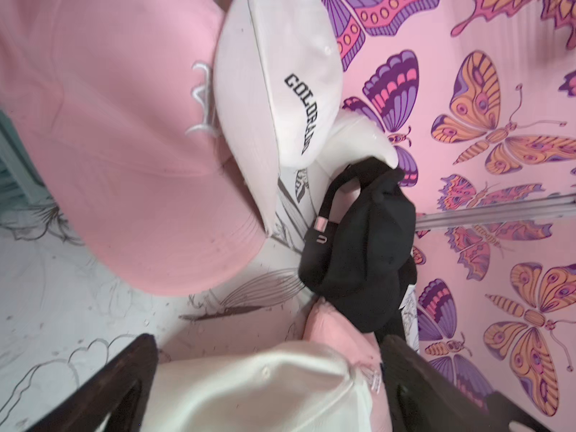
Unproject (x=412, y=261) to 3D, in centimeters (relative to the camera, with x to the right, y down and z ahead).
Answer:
(26.1, 9.0, 53.6)

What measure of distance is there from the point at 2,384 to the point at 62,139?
0.125m

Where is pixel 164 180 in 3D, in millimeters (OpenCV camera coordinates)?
(-83, -22, 156)

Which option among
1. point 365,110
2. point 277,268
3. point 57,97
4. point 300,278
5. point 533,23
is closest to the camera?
point 57,97

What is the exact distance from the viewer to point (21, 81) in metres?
0.107

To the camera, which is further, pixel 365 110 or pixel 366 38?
pixel 365 110

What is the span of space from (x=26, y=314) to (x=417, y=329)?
2.627 ft

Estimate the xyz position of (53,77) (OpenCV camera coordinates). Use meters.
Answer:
(-0.119, -0.065, 0.112)

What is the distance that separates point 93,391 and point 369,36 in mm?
471

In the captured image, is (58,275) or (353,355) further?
(353,355)

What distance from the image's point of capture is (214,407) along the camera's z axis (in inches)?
6.14

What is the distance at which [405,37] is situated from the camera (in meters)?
0.375

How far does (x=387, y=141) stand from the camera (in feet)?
1.339

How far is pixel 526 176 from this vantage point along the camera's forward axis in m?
0.618

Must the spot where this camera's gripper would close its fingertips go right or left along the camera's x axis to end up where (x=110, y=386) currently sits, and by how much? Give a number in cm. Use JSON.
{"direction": "left", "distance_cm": 4.3}

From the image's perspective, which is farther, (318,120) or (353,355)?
(353,355)

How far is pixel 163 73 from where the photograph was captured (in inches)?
5.07

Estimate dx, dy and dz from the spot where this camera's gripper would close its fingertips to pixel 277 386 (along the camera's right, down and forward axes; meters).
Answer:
(-0.001, 0.061, 0.072)

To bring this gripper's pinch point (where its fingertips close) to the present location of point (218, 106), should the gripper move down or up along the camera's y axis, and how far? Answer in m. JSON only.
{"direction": "up", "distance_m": 0.110}

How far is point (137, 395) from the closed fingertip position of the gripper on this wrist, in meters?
0.048

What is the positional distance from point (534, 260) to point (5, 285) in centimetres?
94.1

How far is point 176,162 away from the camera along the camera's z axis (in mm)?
158

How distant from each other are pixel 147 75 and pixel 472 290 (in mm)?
868

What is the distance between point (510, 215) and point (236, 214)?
828mm

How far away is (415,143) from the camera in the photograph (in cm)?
55.9

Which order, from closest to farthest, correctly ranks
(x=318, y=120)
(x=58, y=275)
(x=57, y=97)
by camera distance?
(x=57, y=97), (x=58, y=275), (x=318, y=120)

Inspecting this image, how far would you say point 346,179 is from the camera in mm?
387
